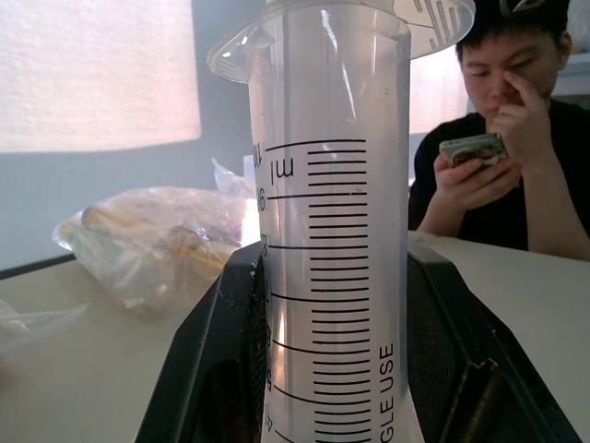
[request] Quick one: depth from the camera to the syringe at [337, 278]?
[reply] 3.1 inches
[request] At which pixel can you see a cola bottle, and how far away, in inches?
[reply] not visible
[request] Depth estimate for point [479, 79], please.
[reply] 22.4 inches
